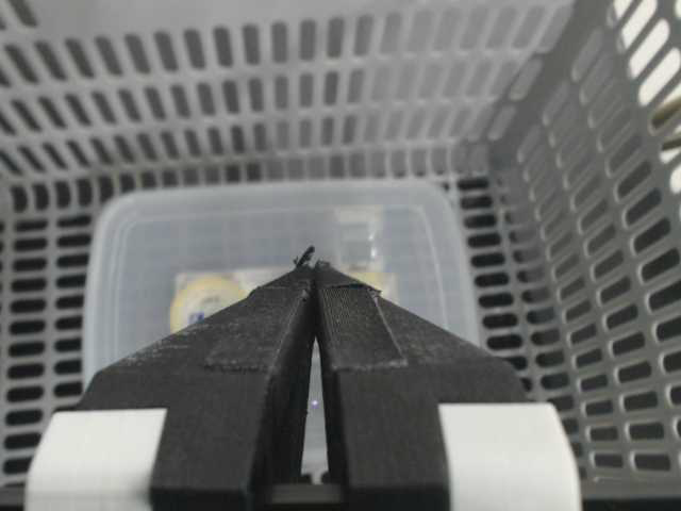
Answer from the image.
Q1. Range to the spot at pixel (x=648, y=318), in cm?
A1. Around 35.2 centimeters

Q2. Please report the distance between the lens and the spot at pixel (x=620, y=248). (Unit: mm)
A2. Around 374 millimeters

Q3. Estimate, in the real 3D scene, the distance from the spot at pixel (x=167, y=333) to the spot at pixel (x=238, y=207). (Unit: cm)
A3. Around 8.3 centimeters

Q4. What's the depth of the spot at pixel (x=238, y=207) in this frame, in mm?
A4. Around 391 millimeters

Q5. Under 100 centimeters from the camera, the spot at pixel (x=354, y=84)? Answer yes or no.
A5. Yes

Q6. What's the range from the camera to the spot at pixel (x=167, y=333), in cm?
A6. Around 36.1 centimeters

